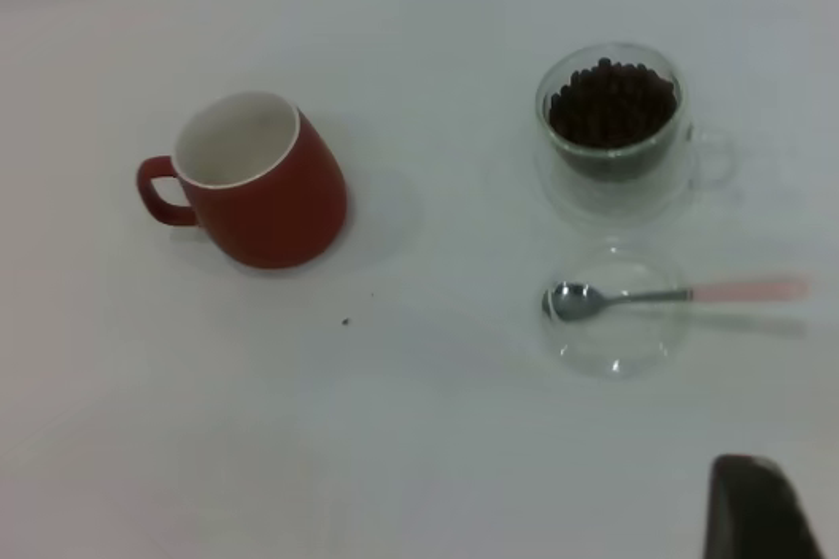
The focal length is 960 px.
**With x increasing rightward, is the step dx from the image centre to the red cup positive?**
No.

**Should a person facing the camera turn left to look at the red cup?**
No.

